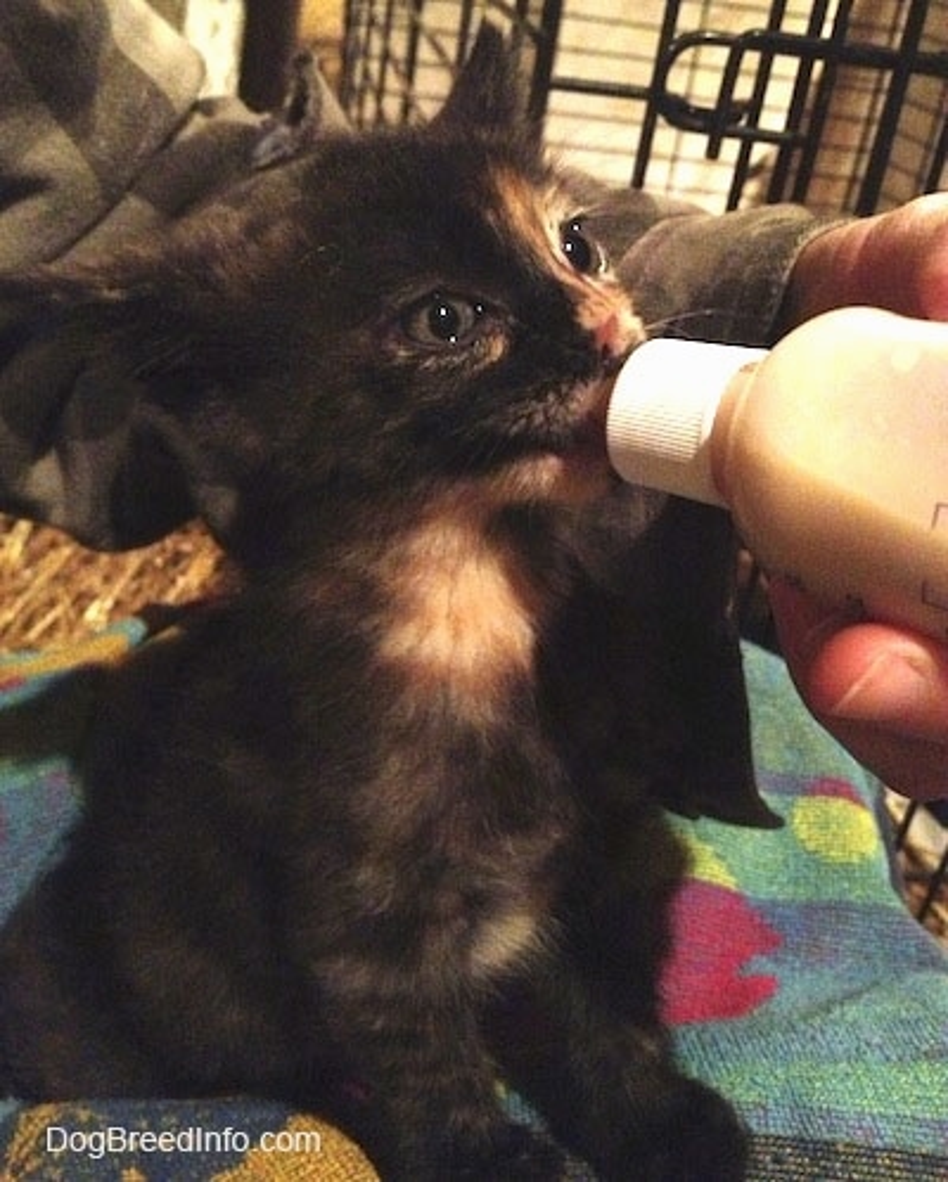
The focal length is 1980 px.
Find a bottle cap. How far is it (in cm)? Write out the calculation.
Pixel: (671, 413)
Endpoints: (648, 486), (695, 342)
Size in pixels = √((695 - 648)² + (486 - 342)²) = 151 px
Physical size ≈ 2.4 cm
Depth = focal length · physical size / size in pixels = 1980 · 2.4 / 151 = 31.5 cm
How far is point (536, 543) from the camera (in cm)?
39.3
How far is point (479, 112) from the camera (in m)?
0.399
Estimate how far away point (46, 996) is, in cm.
42.0
